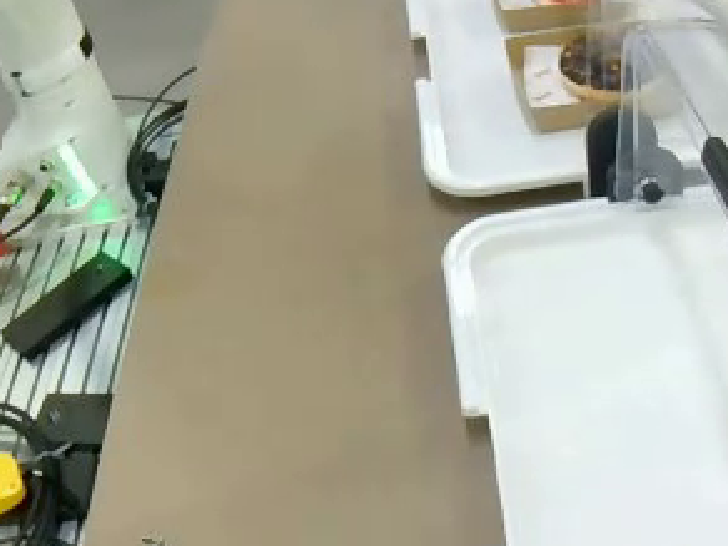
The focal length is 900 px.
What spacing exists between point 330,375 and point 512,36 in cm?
41.2

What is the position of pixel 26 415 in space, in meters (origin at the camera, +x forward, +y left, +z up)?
(0.811, 0.320, -0.131)

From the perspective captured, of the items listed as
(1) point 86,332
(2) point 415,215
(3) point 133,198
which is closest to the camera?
(2) point 415,215

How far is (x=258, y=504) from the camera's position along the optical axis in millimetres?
550

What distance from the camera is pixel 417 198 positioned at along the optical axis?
742mm

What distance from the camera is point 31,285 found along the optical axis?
101.2 cm

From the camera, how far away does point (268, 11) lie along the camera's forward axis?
3.558ft

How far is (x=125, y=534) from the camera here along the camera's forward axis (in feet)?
1.802

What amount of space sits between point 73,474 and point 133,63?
249.7 cm

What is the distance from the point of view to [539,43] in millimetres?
845

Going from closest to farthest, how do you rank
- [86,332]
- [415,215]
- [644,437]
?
[644,437] → [415,215] → [86,332]

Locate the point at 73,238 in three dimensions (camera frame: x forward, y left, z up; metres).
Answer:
(1.061, 0.352, 0.045)

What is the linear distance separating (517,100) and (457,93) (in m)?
0.058

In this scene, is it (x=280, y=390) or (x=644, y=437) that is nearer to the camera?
(x=644, y=437)

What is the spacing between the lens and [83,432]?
2.640ft

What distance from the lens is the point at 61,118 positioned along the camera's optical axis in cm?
102.7

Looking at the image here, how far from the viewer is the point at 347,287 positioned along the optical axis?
68.0 centimetres

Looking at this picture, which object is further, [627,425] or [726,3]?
[726,3]

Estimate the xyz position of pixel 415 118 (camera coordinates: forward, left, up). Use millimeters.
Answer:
(834, -47, 144)

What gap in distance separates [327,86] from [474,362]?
437 millimetres

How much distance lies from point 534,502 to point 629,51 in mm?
287

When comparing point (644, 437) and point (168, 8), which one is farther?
point (168, 8)

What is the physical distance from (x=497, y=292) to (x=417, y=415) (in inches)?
4.35
